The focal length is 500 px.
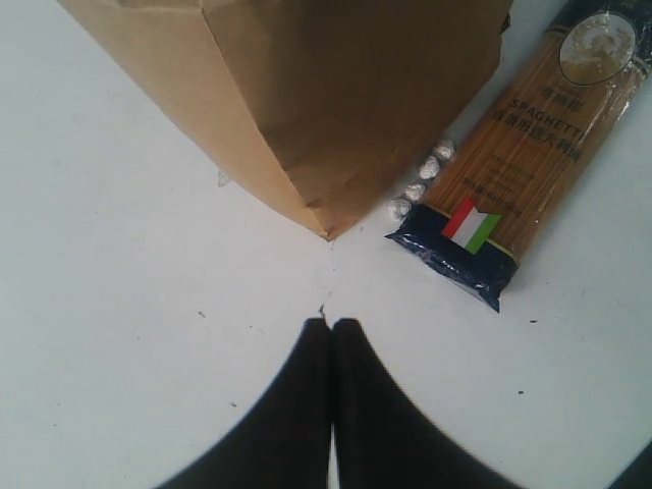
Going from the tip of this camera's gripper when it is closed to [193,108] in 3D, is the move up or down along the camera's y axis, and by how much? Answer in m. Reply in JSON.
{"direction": "up", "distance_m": 0.090}

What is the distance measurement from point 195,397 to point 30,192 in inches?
10.21

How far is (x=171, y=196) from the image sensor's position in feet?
1.51

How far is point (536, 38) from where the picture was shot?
1.485 ft

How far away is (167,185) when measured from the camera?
463 millimetres

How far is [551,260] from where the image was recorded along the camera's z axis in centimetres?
39.1

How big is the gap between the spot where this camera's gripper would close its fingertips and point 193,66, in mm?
151

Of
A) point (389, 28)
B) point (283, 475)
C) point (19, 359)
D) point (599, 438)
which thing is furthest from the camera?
point (19, 359)

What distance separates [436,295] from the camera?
0.39 m

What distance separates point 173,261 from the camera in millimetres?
438

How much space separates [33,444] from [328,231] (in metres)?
0.29

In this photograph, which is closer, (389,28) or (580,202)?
(389,28)

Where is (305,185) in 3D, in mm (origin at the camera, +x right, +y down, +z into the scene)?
(-13, -23, 324)

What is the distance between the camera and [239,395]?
1.290 feet

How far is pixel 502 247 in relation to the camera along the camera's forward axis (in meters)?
0.37

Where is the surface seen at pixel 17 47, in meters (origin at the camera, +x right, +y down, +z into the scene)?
(-0.330, -0.188, 0.544)

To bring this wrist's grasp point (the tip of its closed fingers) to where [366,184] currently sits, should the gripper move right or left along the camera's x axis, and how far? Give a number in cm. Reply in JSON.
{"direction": "right", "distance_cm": 2.9}

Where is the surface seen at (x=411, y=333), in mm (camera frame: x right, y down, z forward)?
(66, 86, 388)

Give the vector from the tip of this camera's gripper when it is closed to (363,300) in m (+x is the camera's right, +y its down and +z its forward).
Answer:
(0.029, 0.031, 0.283)

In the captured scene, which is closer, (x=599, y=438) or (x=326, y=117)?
(x=326, y=117)

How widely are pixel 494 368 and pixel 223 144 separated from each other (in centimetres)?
25.2

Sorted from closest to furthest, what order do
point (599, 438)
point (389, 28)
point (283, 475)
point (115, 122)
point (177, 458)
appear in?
point (283, 475) < point (389, 28) < point (599, 438) < point (177, 458) < point (115, 122)

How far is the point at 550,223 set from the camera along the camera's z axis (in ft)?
1.31

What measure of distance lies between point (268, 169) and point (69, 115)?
31.0cm

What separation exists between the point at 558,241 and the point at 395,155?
0.15 m

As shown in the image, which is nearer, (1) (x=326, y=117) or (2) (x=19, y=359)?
(1) (x=326, y=117)

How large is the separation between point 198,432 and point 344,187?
0.22 m
